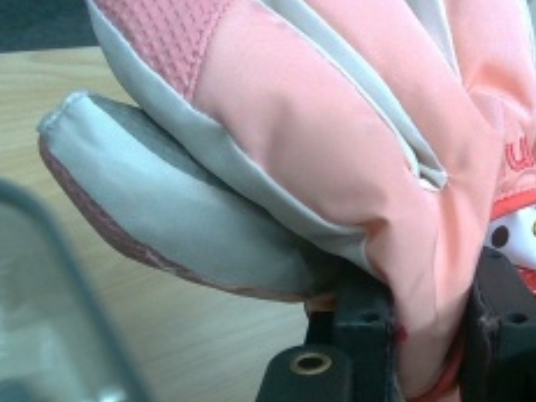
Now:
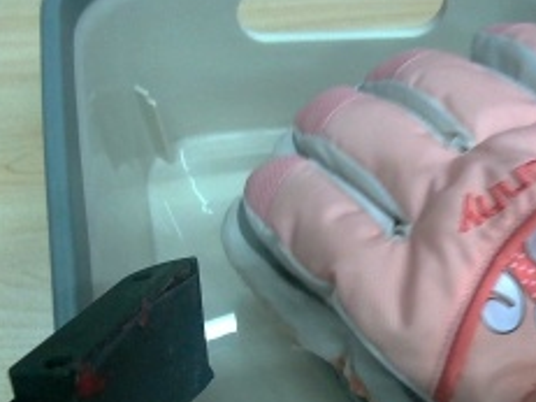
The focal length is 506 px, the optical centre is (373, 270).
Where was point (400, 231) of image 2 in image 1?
moved
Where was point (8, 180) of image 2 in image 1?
out of view
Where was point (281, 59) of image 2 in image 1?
out of view
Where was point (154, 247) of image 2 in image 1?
out of view
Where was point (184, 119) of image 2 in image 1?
out of view
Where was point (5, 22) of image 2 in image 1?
out of view
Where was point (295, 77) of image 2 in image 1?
out of view
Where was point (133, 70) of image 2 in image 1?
out of view
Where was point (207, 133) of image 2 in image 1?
out of view
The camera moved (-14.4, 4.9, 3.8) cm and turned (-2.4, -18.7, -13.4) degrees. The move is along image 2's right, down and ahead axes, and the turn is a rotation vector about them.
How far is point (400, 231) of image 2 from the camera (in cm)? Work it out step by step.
Same point in image 1: it moved, so can't triangulate
Depth by eye ≈ 10.5 cm
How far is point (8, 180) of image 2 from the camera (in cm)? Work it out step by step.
Same point in image 1: out of view, so can't triangulate
Depth by eye ≈ 20.2 cm
